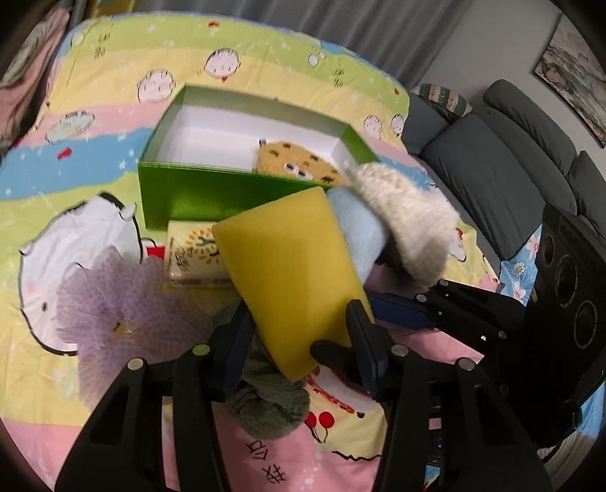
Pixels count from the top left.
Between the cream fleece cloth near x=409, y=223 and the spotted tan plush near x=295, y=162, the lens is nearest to the cream fleece cloth.
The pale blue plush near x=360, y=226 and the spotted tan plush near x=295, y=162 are 162mm apart.
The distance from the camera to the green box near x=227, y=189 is 162mm.
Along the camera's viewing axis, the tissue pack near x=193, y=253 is 159mm out.
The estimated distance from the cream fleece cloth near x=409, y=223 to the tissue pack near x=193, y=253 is 153mm.
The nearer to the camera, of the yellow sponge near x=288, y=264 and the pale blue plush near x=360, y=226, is the yellow sponge.
